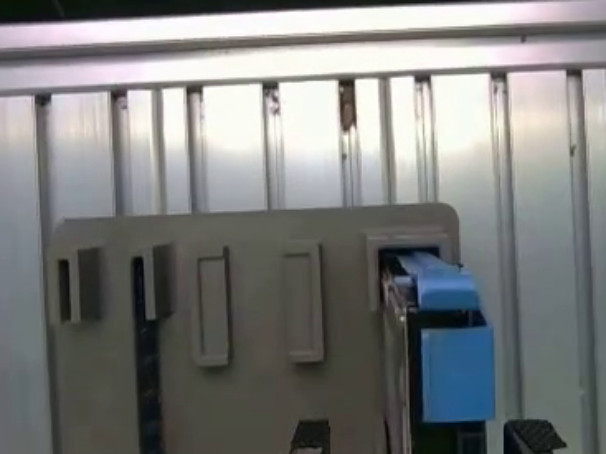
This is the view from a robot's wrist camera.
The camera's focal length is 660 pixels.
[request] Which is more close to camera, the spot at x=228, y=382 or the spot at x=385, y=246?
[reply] spot at x=385, y=246
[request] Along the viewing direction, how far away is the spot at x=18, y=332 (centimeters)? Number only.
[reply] 36.1
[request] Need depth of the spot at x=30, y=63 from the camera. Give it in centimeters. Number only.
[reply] 35.5
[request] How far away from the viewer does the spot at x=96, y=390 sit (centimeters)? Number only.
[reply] 35.1
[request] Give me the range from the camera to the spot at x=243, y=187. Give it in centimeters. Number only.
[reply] 34.6
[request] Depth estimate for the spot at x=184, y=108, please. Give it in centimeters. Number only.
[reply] 34.8
